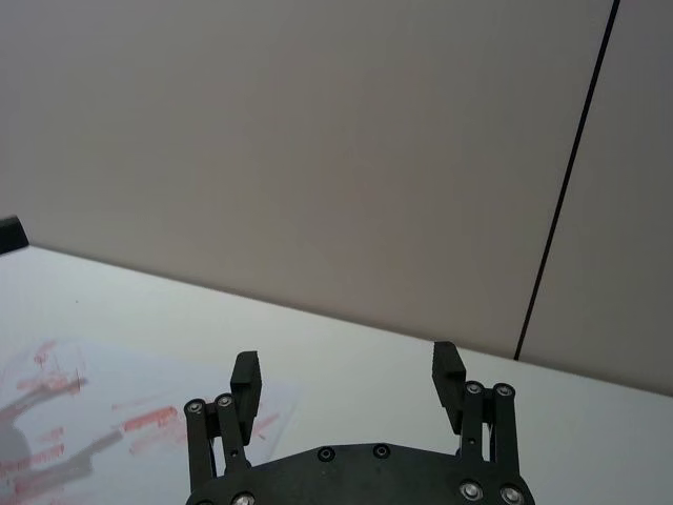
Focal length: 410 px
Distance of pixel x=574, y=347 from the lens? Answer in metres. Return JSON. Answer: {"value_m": 0.448}
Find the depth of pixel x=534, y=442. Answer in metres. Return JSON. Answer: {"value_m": 0.364}
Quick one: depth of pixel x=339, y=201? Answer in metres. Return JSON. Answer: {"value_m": 0.471}
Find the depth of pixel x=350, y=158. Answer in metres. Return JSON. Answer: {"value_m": 0.451}
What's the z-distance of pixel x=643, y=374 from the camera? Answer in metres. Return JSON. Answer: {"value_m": 0.435}
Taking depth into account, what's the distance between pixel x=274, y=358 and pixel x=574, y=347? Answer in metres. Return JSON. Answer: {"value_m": 0.325}
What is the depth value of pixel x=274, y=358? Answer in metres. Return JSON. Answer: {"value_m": 0.431}
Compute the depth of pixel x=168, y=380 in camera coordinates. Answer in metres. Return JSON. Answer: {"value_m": 0.393}
